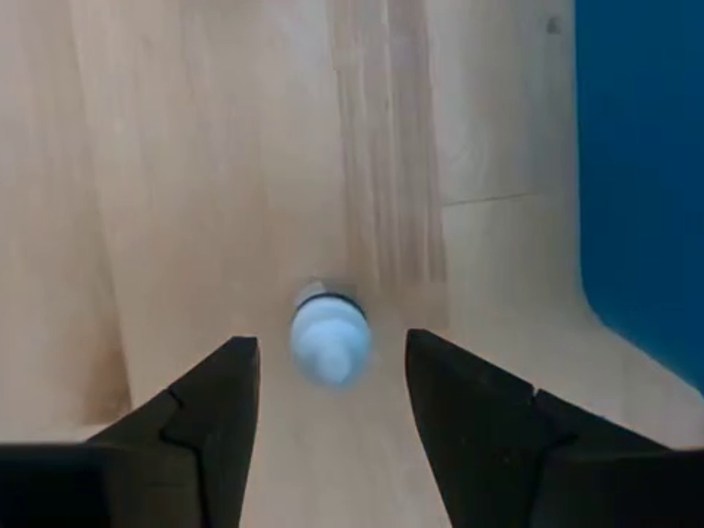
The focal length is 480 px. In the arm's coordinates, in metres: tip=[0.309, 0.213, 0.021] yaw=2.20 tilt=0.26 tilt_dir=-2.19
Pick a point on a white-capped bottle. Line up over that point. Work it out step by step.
White-capped bottle: pixel (330, 338)
Where the gripper would land: (333, 343)
Error right in the image: about 0.000 m
Error up in the image: about 0.001 m
Image right, in the arm's axes = (cos(yaw), sin(yaw)) = (cos(2.20), sin(2.20)) = (-0.589, 0.808)
Image up, in the arm's axes = (-sin(yaw), cos(yaw)) = (-0.808, -0.589)
Move = error right * image right + error up * image up = 0.000 * (-0.589, 0.808) + 0.001 * (-0.808, -0.589) = (-0.001, -0.001) m
Target = tip + move = (0.309, 0.213) + (-0.001, -0.001) = (0.308, 0.212) m
Distance to move = sqrt((-0.001)^2 + (-0.001)^2) = 0.001 m
Lined up before moving (within 0.02 m)? 0.001 < 0.02, so yes
